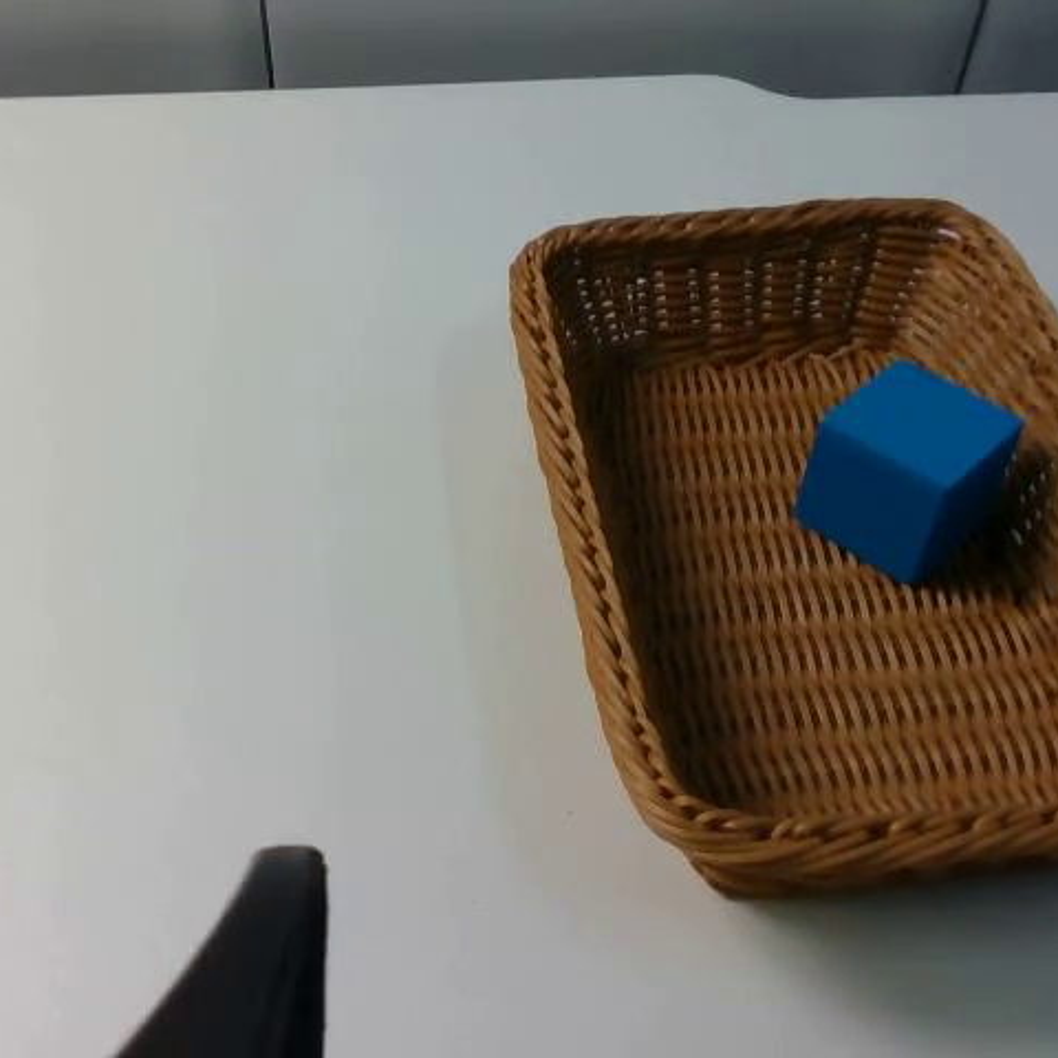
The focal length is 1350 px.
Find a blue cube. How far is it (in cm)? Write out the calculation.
Pixel: (911, 452)
Edge pixels: (858, 557), (951, 382)
Size in the image = √((951 − 858)² + (557 − 382)²) = 198 px
Physical size ≈ 7.1 cm
Distance from the camera = focal length × physical size ÷ size in the image = 1350 × 7.1 ÷ 198 = 48.4 cm
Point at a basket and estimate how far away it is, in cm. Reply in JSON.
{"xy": [823, 726], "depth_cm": 46.5}
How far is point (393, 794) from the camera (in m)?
0.465
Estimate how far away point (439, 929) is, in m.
0.432
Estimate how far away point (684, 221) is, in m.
0.570
